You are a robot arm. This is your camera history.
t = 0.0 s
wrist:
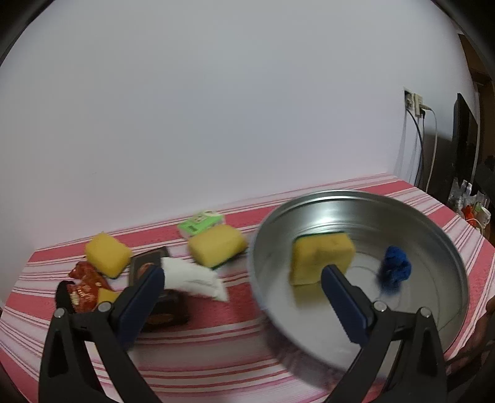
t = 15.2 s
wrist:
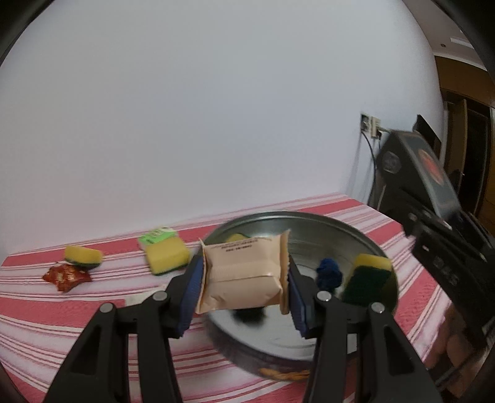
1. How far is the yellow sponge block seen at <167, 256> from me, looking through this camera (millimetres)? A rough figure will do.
Close to 263 mm.
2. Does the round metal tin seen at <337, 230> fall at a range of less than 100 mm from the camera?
no
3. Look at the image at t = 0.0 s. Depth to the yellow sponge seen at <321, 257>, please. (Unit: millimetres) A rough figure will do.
Looks like 176 mm.
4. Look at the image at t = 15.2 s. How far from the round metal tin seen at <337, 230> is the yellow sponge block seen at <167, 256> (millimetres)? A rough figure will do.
Looks like 281 mm.
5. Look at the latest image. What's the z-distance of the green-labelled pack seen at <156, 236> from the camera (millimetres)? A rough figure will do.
About 311 mm from the camera.
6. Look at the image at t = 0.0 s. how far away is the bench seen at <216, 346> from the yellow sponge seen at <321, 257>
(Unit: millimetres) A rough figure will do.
They're about 136 mm apart.
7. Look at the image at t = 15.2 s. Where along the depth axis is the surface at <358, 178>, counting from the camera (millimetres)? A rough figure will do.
Estimated at 594 mm.
